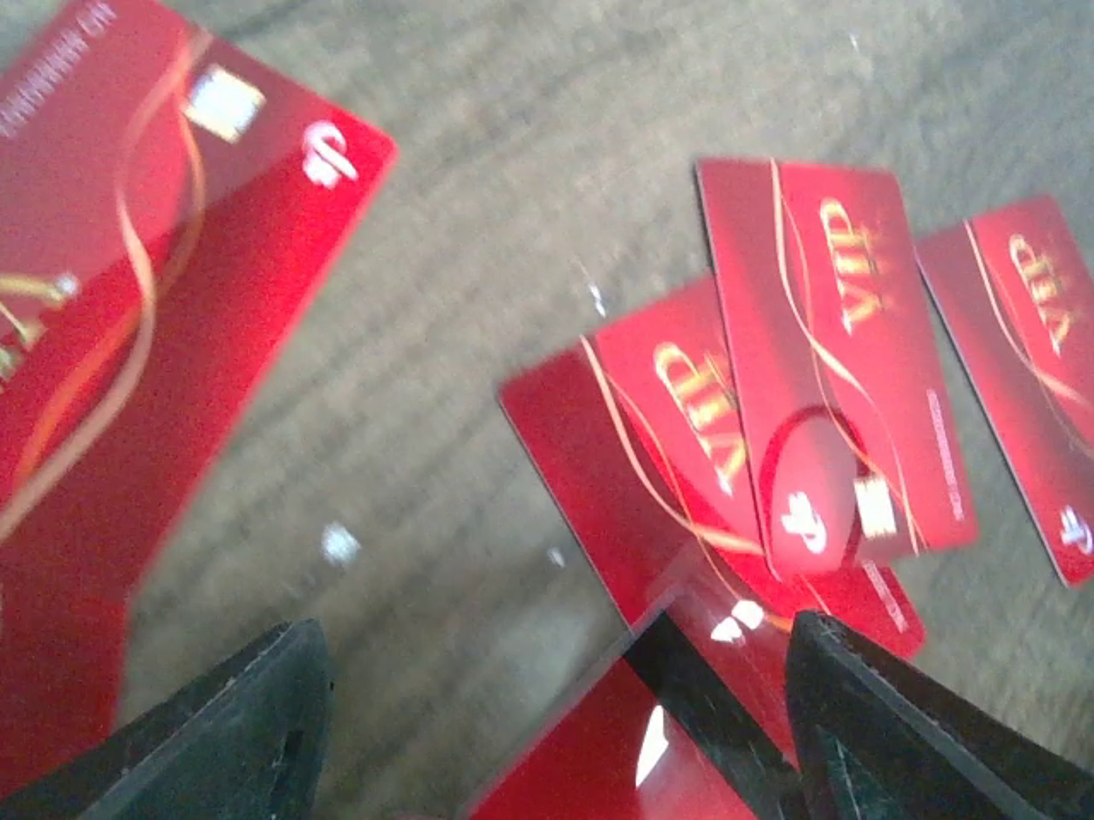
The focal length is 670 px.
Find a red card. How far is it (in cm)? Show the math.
Pixel: (857, 474)
Endpoints: (804, 166), (873, 559)
Apparent span = √((873 − 804)² + (559 − 166)²) = 399 px
Physical span ≈ 8.6 cm
Depth = focal length × physical span / apparent span = 670 × 8.6 / 399 = 14.4 cm
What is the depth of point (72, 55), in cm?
10.3
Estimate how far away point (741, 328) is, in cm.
13.4
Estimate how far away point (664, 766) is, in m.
0.112
